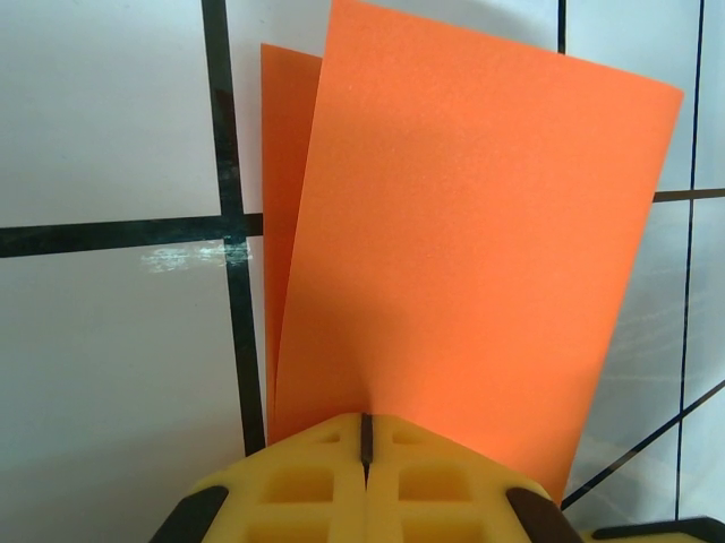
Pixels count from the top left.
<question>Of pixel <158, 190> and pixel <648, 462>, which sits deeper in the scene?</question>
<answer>pixel <648, 462></answer>
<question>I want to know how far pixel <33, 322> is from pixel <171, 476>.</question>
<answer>0.033m</answer>
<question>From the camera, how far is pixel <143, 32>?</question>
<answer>0.066m</answer>
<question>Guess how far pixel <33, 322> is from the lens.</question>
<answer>0.062m</answer>
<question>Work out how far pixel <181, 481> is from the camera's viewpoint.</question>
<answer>0.075m</answer>
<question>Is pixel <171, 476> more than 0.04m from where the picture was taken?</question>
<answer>yes</answer>
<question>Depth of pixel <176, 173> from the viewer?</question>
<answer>0.071m</answer>
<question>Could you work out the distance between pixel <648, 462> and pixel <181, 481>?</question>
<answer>0.193m</answer>
